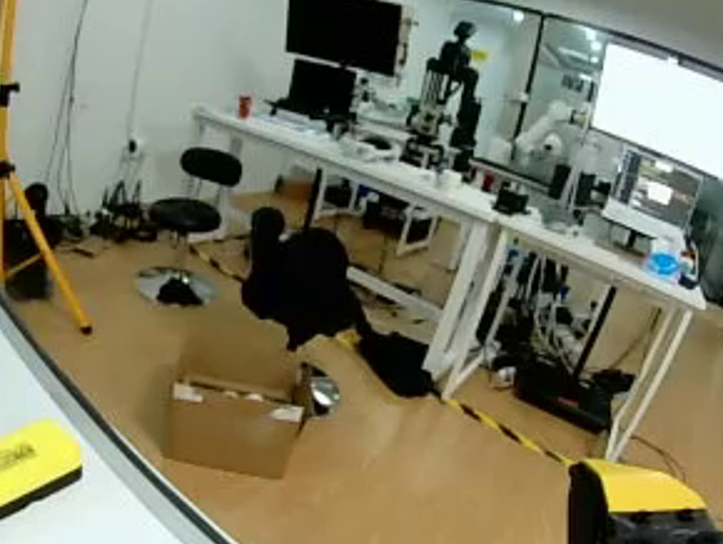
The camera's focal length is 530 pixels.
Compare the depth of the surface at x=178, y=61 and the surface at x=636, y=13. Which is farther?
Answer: the surface at x=636, y=13
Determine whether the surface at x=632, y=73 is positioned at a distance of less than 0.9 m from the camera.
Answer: no
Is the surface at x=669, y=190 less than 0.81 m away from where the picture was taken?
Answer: no
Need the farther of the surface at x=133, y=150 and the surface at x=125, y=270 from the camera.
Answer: the surface at x=133, y=150
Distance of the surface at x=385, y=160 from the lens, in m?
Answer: about 2.16 m
